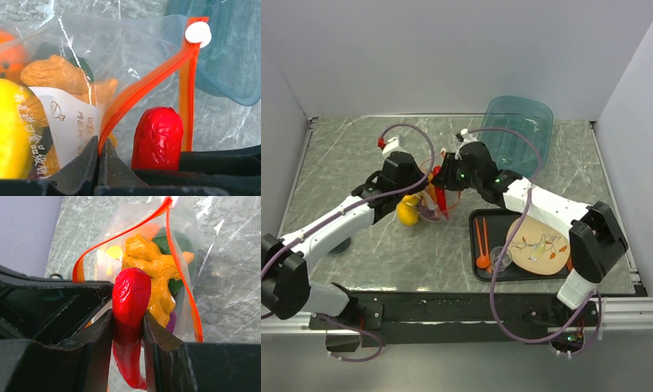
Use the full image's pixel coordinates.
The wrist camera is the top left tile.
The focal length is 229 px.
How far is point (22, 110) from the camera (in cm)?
16.7
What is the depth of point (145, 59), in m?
0.365
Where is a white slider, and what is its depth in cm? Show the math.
Position in the image: (198, 34)
Endpoints: (187, 27), (210, 39)
Apparent size = sqrt((210 - 187)^2 + (39 - 27)^2) = 26 px
True size ≈ 1.7 cm
Distance = focal length * true size / apparent size = 229 * 1.7 / 26 = 15.0 cm
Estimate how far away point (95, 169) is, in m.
0.098
